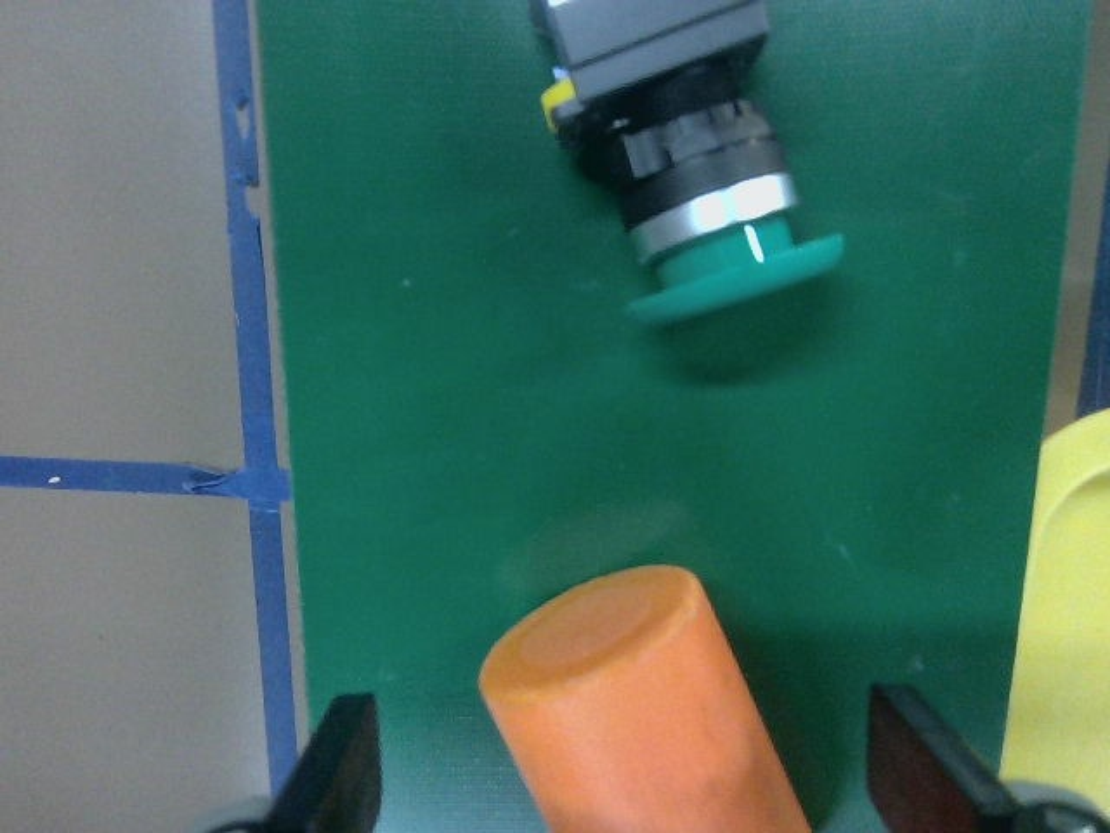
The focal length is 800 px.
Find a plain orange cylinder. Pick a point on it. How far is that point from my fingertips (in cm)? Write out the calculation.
Where the fingertips would meet: pixel (619, 712), depth ≈ 16.0 cm
Plain orange cylinder: pixel (635, 695), depth ≈ 13.0 cm
Ahead = object depth - fingertip depth = 13.0 - 16.0 = -3.0 cm
Right of the fingertips ≈ 0.1 cm
Down from the fingertips ≈ -1.4 cm
Straight-line distance = sqrt(ahead^2 + right^2 + down^2) = sqrt((-3.0)^2 + 0.1^2 + (-1.4)^2) = 3.3 cm
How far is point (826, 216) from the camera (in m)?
0.149
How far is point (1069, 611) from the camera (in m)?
0.227
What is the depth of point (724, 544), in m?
0.163
